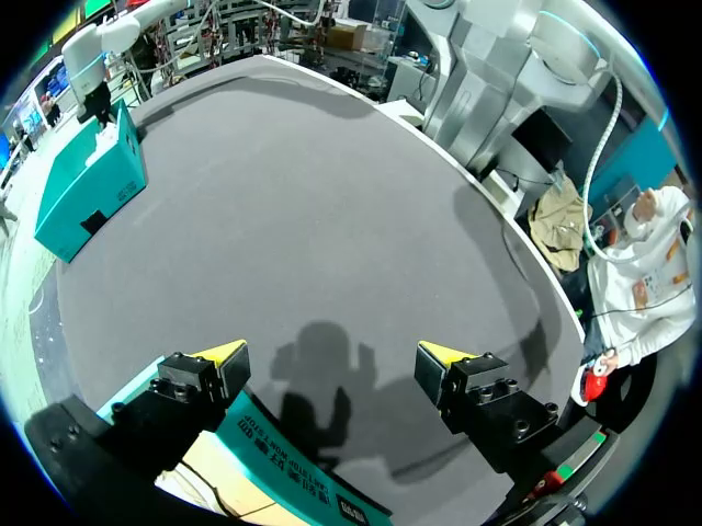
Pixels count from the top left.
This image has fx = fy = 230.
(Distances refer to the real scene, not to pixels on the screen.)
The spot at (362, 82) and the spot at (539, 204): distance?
Around 202.0 cm
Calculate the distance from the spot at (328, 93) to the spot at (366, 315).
Around 62.4 cm
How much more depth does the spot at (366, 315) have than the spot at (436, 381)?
Around 23.3 cm
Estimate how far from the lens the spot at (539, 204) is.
Around 102.8 cm
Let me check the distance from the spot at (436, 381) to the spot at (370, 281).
Around 25.5 cm
